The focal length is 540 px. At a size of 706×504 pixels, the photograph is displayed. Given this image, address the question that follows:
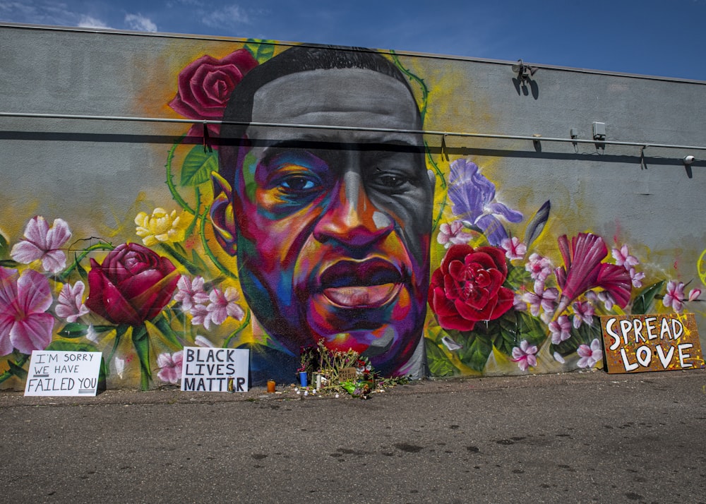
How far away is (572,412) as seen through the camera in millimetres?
6570

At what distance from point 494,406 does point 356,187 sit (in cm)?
358

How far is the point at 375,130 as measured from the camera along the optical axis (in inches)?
320

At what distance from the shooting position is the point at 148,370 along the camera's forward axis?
292 inches

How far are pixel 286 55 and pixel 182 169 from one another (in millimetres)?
2263

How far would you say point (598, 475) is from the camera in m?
4.62

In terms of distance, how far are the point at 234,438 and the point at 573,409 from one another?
13.4 ft

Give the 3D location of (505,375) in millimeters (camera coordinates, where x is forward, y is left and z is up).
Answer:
(8406, -2368, -1908)

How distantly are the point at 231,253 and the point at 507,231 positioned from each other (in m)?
4.27

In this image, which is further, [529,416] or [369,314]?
[369,314]

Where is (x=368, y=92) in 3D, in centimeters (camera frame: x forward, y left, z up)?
(822, -24, 241)

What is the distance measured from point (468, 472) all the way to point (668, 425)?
2.93 meters

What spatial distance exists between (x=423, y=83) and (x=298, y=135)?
214 centimetres

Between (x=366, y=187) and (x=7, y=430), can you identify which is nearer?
(x=7, y=430)

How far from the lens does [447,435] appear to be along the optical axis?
5.67m

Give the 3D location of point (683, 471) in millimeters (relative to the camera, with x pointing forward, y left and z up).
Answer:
(4727, -2875, -1909)

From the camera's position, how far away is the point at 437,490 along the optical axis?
429cm

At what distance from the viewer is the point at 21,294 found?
23.9 feet

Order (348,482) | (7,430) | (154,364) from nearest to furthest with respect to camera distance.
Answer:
(348,482) < (7,430) < (154,364)

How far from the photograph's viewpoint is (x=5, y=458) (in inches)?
192

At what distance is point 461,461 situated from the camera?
4910 mm

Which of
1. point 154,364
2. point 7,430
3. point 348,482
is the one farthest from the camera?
point 154,364

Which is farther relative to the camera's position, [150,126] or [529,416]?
[150,126]
